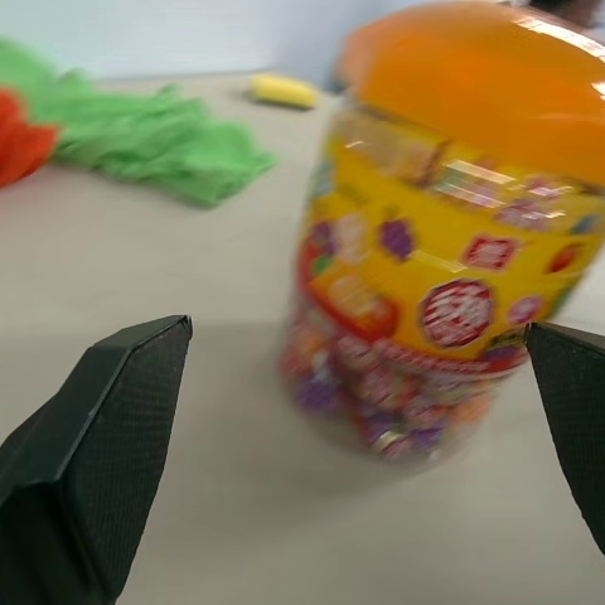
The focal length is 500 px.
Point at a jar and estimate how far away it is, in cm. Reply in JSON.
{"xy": [468, 226], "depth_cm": 17.9}
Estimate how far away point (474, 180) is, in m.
0.17
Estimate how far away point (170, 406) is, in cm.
9.2
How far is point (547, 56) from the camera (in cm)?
16.0
